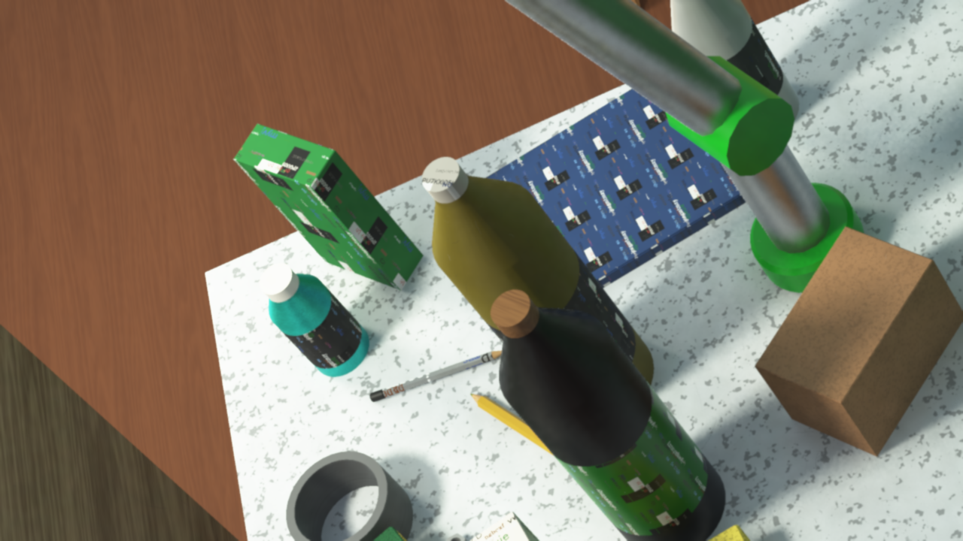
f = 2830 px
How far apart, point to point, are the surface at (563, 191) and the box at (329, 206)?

0.21 m.

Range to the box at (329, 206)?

2.32 m.

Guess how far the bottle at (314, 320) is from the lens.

2.34 m.

